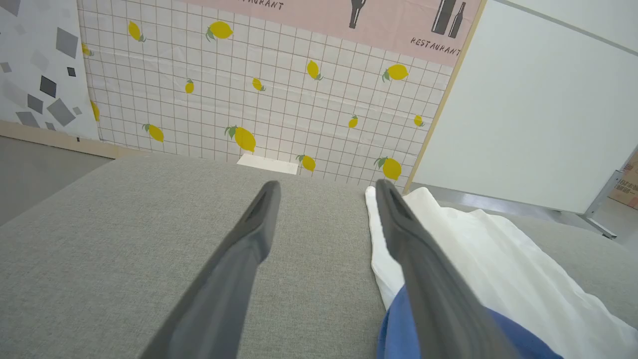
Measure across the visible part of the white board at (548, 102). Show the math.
Real size ≈ 77.4 cm
Opposite edges: (509, 199), (577, 32)
Size in pixels = √((577 − 509)² + (199 − 32)²) = 180 px
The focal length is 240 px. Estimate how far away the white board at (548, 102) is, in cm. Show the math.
Distance from the camera = focal length × real size / size in pixels = 240 × 77.4 / 180 = 103.2 cm
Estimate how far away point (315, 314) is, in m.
0.221
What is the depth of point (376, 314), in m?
0.231
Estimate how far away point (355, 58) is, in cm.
80.2
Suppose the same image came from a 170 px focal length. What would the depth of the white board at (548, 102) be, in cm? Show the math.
Distance from the camera = focal length × real size / size in pixels = 170 × 77.4 / 180 = 73.1 cm
